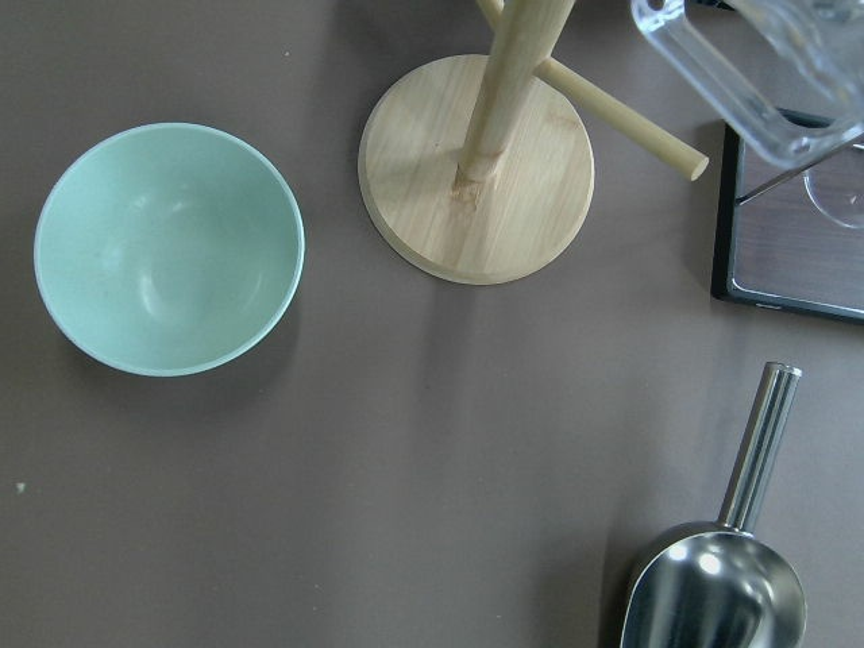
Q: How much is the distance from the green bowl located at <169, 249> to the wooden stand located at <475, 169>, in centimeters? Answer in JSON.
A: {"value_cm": 18.5}
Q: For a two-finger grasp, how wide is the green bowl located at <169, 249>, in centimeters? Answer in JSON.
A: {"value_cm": 13.4}
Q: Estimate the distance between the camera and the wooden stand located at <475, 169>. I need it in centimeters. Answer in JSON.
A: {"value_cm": 36.9}
